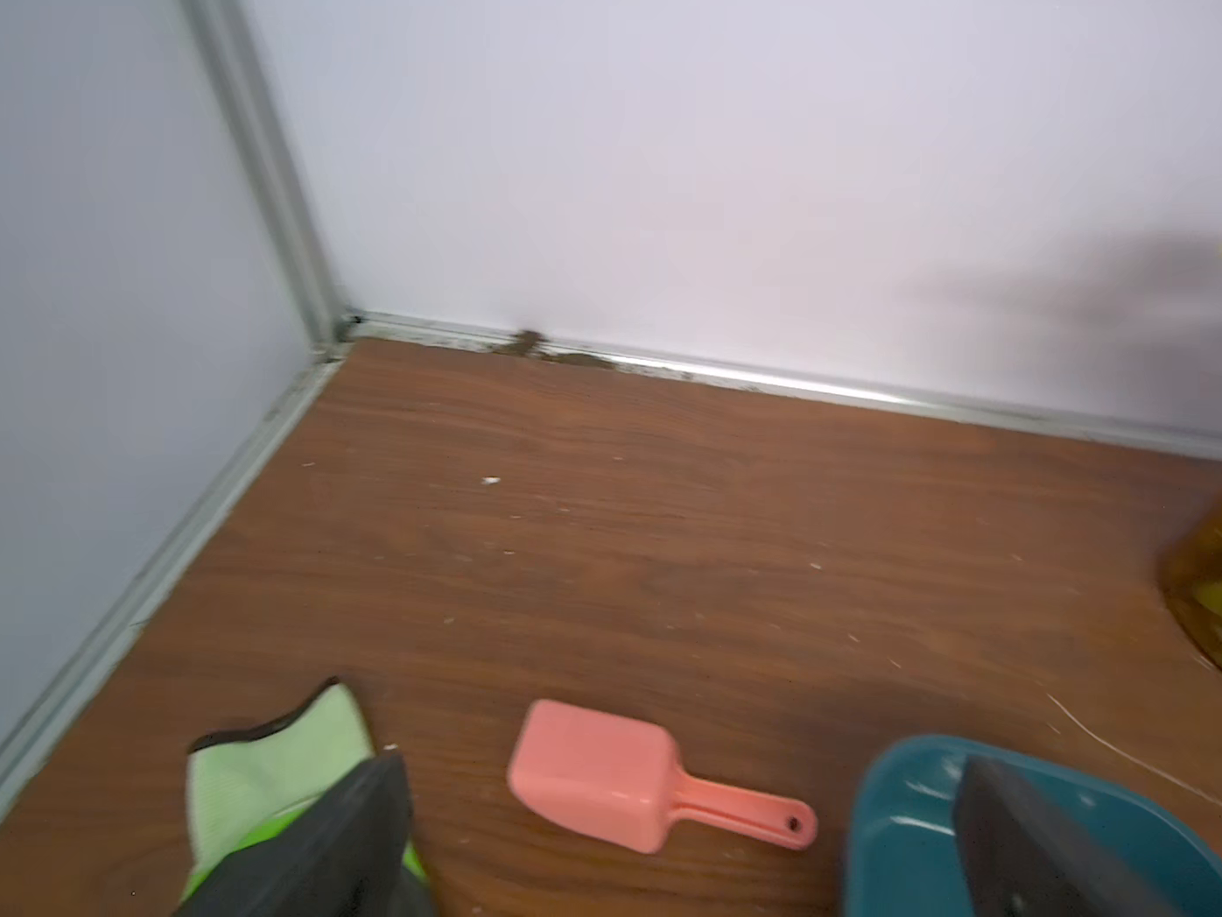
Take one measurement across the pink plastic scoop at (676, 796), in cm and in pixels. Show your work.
Real size ≈ 15.3 cm
Edge pixels: (516, 747), (813, 839)
Size in pixels = √((813 - 516)² + (839 - 747)²) = 311 px
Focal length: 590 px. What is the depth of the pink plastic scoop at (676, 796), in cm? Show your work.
Depth = focal length · real size / size in pixels = 590 · 15.3 / 311 = 29.0 cm
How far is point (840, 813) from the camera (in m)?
0.31
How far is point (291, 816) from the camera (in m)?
0.28
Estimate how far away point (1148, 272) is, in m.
0.48
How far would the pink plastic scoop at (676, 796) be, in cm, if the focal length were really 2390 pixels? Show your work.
Depth = focal length · real size / size in pixels = 2390 · 15.3 / 311 = 117.6 cm
